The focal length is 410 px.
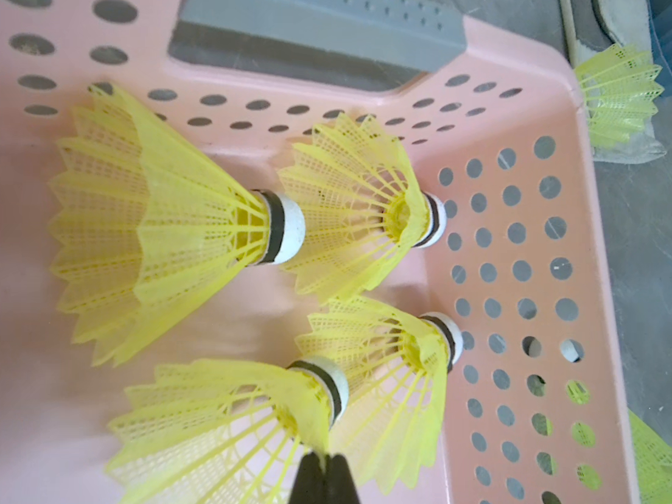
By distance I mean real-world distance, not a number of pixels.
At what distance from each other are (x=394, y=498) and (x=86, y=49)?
7.91 inches

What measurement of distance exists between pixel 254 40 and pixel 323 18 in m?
0.017

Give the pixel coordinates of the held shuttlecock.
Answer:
[222,462]

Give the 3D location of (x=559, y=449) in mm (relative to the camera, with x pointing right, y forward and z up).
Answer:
(88, 168, -74)

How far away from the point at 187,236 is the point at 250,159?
69mm

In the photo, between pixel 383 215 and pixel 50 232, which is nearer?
pixel 50 232

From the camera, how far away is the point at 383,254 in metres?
0.154

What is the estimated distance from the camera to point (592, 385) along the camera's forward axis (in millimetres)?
157

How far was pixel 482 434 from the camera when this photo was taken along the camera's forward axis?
194 mm

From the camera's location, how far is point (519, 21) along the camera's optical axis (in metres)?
0.294

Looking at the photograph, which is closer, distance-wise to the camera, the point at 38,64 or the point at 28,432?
the point at 38,64

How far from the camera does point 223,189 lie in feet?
0.378

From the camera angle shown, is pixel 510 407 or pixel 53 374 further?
pixel 510 407

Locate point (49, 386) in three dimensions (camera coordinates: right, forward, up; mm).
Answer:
(-87, 120, -38)

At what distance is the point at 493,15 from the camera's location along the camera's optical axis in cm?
27.6

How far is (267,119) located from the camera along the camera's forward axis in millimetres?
138

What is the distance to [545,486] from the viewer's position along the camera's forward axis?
17.4 cm

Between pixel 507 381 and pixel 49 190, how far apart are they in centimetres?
18.9
